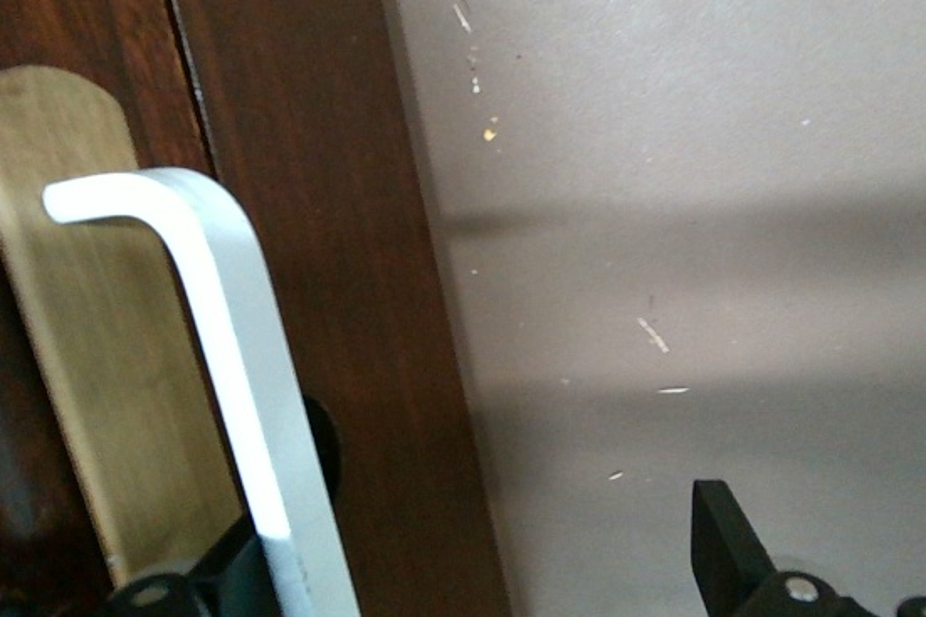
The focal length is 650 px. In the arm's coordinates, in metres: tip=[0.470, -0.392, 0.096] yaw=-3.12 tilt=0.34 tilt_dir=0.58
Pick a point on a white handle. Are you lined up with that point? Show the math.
White handle: at (199, 221)
Going straight down, the gripper lands at: (591, 339)
Offset right in the image: about -0.036 m
Offset up in the image: about 0.080 m
Image right, in the arm's axes = (cos(yaw), sin(yaw)) = (cos(-3.12), sin(-3.12)) = (-1.000, -0.022)
Image up, in the arm's axes = (-sin(yaw), cos(yaw)) = (0.022, -1.000)
Move = offset right * image right + offset up * image up = -0.036 * (-1.000, -0.022) + 0.080 * (0.022, -1.000) = (0.038, -0.079) m
New position = tip + move = (0.470, -0.392) + (0.038, -0.079) = (0.508, -0.471) m
Length of the move = sqrt(0.038^2 + (-0.079)^2) = 0.088 m
Lined up (within 0.02 m)? 0.088 >= 0.02, so no
